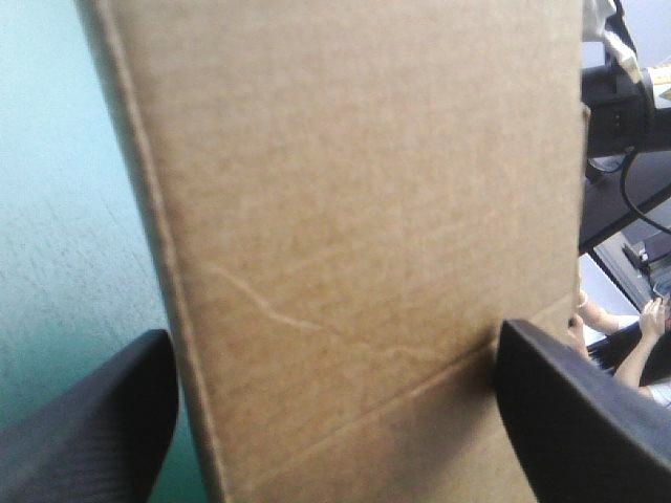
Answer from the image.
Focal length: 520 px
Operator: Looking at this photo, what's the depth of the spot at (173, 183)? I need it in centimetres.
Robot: 7 centimetres
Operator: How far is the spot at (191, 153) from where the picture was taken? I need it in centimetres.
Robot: 7 centimetres
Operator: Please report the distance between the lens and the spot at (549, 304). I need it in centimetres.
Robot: 14 centimetres
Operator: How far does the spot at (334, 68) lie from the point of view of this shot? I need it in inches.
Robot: 3 inches
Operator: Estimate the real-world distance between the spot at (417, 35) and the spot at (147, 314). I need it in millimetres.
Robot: 372 millimetres
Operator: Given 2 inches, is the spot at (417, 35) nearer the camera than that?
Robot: no
